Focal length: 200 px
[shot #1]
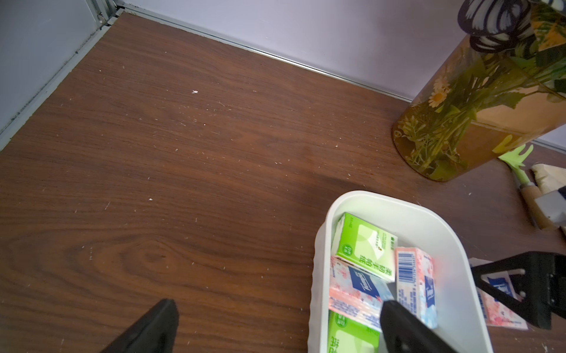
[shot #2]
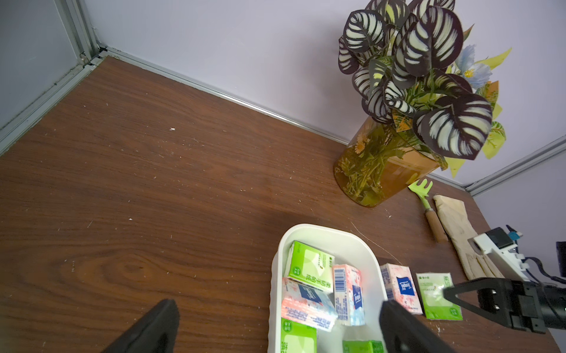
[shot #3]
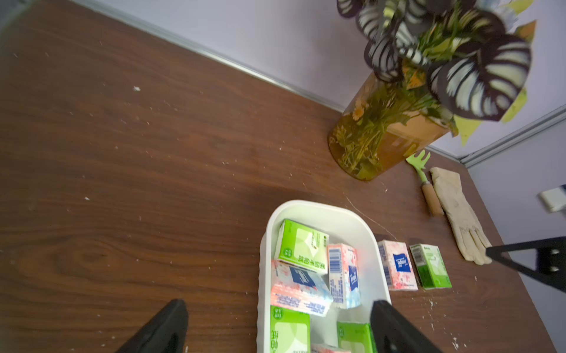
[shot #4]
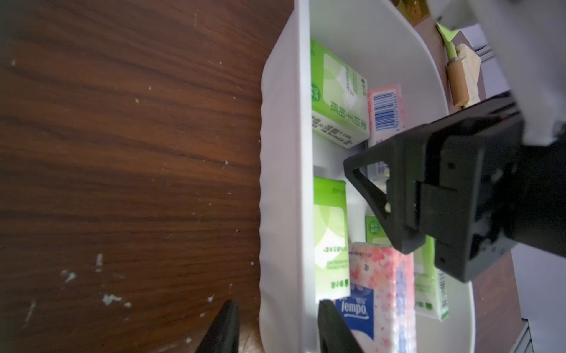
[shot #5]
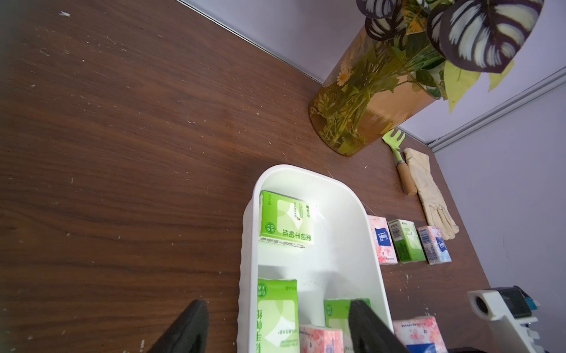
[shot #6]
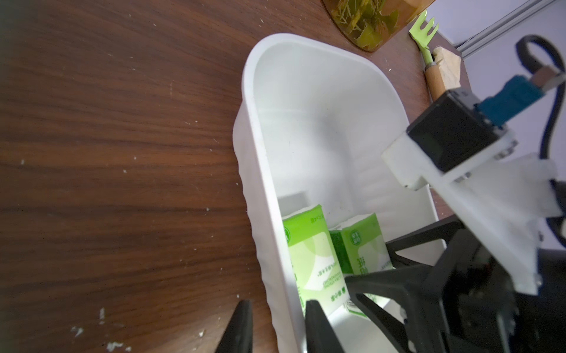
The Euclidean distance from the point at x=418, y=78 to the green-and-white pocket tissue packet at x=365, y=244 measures three hundred eighty-nine millimetres.
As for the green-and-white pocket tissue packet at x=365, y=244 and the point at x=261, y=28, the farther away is the point at x=261, y=28.
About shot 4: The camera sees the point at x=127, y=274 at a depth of ninety-five millimetres.
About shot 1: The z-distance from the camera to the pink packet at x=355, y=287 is one hundred ninety-four millimetres.
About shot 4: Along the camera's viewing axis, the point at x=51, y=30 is ninety-one millimetres out.
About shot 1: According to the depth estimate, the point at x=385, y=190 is three hundred twenty millimetres from the camera.
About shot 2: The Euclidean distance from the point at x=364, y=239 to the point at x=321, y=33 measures four hundred two millimetres.
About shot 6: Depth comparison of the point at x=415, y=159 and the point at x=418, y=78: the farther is the point at x=418, y=78.
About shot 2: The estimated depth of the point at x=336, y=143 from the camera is five hundred fifty-two millimetres.
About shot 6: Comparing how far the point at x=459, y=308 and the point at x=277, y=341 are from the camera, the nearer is the point at x=459, y=308.
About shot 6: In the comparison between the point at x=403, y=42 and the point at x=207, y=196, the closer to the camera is the point at x=207, y=196.
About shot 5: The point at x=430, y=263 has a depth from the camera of four hundred twenty-six millimetres.
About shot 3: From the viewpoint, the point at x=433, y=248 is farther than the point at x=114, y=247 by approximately one hundred seventy-eight millimetres.
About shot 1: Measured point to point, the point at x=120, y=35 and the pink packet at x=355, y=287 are five hundred six millimetres apart.
